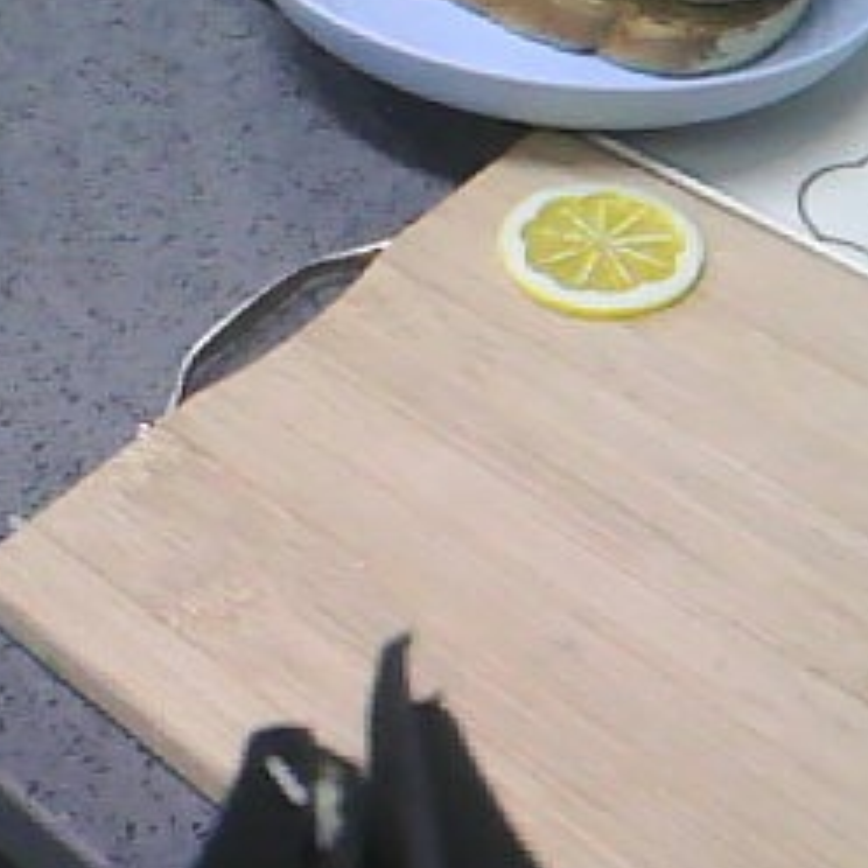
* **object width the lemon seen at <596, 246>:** 2 in
